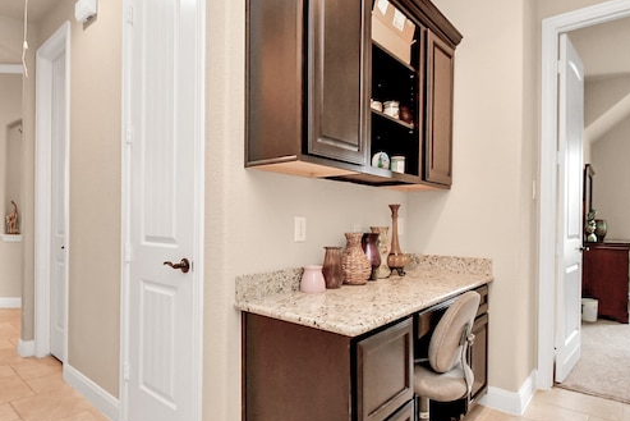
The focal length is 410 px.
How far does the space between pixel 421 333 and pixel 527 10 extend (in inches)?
88.3

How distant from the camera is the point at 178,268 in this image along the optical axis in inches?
72.2

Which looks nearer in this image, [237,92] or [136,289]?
[237,92]

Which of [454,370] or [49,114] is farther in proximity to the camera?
[49,114]

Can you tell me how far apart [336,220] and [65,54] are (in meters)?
2.49

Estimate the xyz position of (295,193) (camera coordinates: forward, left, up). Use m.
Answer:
(2.02, 0.10, 0.08)

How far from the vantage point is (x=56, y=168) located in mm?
3279

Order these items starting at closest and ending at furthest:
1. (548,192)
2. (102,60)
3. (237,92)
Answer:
1. (237,92)
2. (102,60)
3. (548,192)

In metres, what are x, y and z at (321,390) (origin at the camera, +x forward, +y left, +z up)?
(1.46, -0.02, -0.64)

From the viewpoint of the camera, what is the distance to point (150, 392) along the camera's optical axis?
81.5 inches

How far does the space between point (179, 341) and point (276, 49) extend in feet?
4.46

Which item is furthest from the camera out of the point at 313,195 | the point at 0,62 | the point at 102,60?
the point at 0,62

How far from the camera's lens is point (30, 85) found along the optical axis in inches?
133

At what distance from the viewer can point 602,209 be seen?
6433mm

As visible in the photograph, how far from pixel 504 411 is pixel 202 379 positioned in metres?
1.97

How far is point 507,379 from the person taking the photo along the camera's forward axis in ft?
8.69

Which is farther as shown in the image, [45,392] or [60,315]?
[60,315]

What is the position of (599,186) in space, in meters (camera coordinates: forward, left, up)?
(6.48, -4.32, 0.36)

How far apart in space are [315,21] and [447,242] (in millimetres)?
1862

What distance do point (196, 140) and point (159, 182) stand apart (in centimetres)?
41

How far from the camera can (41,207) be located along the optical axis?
3285 mm

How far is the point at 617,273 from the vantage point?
4.95 meters

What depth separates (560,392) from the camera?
115 inches
